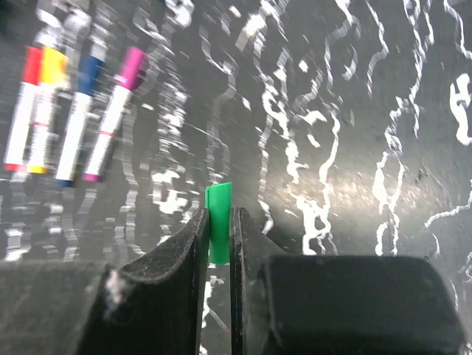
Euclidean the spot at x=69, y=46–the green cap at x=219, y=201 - 30.4 cm
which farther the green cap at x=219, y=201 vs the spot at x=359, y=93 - The spot at x=359, y=93
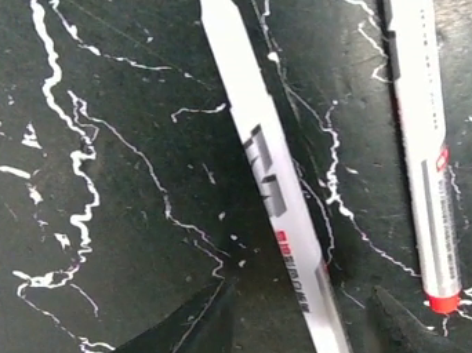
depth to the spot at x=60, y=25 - 12.5 cm
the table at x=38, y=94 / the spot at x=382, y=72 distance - 8.0 cm
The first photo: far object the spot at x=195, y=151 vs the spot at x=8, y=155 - The spot at x=8, y=155
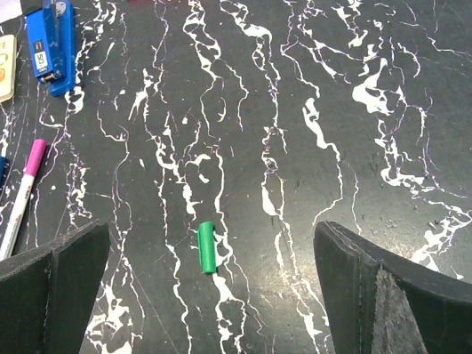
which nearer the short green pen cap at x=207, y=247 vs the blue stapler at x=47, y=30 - The short green pen cap
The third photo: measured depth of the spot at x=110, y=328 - 28.8 cm
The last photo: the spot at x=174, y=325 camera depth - 27.6 cm
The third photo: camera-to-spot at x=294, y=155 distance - 30.6 cm
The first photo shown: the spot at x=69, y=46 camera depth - 32.6 cm
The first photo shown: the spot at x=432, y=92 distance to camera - 22.3 cm
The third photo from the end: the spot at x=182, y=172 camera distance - 27.1 cm
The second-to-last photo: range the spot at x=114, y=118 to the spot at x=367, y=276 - 8.3 cm
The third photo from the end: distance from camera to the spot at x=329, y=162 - 23.7 cm
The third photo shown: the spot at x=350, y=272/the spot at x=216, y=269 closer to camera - The spot at x=350, y=272
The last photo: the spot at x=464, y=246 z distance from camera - 24.7 cm
